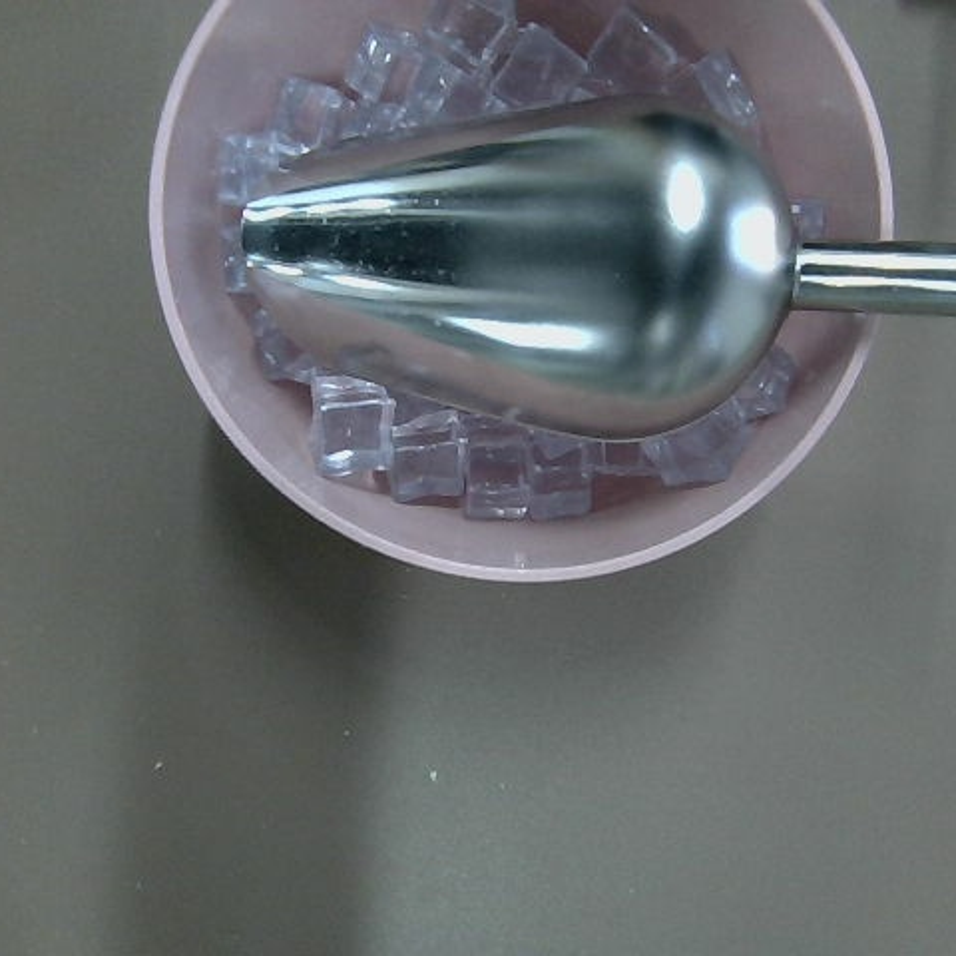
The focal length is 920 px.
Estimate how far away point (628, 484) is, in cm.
29.6
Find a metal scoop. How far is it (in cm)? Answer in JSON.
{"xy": [518, 259], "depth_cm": 23.5}
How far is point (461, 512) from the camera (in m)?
0.294
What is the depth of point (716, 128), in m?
0.237
